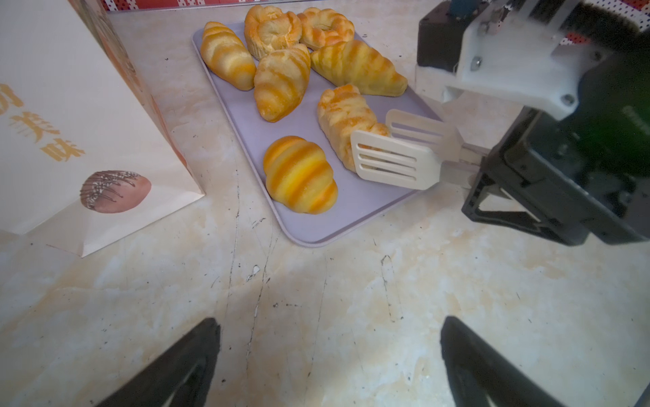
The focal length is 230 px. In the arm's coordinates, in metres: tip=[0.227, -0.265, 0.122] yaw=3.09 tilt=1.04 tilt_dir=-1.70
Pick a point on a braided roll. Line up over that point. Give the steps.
Braided roll: at (343, 116)
Going straight down, the gripper lands at: (310, 346)
Offset right in the image ≈ 0.024 m
Offset up in the image ≈ 0.208 m
Image right, in the arm's axes = (cos(yaw), sin(yaw)) = (cos(3.09), sin(3.09)) = (-0.999, 0.052)
Image up, in the arm's axes = (-sin(yaw), cos(yaw)) = (-0.052, -0.999)
Move = offset right × image right + offset up × image up = 0.024 × (-0.999, 0.052) + 0.208 × (-0.052, -0.999) = (-0.035, -0.207) m
Target = tip + move = (0.227, -0.265) + (-0.035, -0.207) = (0.192, -0.472) m
Length of the move = √((-0.035)² + (-0.207)²) = 0.210 m
Already lined up (within 0.02 m)? 0.210 ≥ 0.02, so no
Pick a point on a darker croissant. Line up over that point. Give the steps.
Darker croissant: at (299, 174)
Going straight down, the gripper lands at: (310, 346)
Offset right in the image ≈ -0.020 m
Offset up in the image ≈ 0.128 m
Image right, in the arm's axes = (cos(yaw), sin(yaw)) = (cos(3.09), sin(3.09)) = (-0.999, 0.052)
Image up, in the arm's axes = (-sin(yaw), cos(yaw)) = (-0.052, -0.999)
Move = offset right × image right + offset up × image up = -0.020 × (-0.999, 0.052) + 0.128 × (-0.052, -0.999) = (0.013, -0.129) m
Target = tip + move = (0.227, -0.265) + (0.013, -0.129) = (0.240, -0.394) m
Length of the move = √(0.013² + (-0.129)²) = 0.130 m
Already lined up (within 0.02 m)? 0.130 ≥ 0.02, so no
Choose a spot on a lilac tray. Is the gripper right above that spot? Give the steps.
Lilac tray: at (359, 204)
Going straight down, the gripper lands at: (310, 346)
Offset right in the image ≈ 0.048 m
Offset up in the image ≈ 0.128 m
Image right, in the arm's axes = (cos(yaw), sin(yaw)) = (cos(3.09), sin(3.09)) = (-0.999, 0.052)
Image up, in the arm's axes = (-sin(yaw), cos(yaw)) = (-0.052, -0.999)
Move = offset right × image right + offset up × image up = 0.048 × (-0.999, 0.052) + 0.128 × (-0.052, -0.999) = (-0.055, -0.125) m
Target = tip + move = (0.227, -0.265) + (-0.055, -0.125) = (0.172, -0.390) m
Length of the move = √((-0.055)² + (-0.125)²) = 0.137 m
Lined up (within 0.02 m)? 0.137 ≥ 0.02, so no
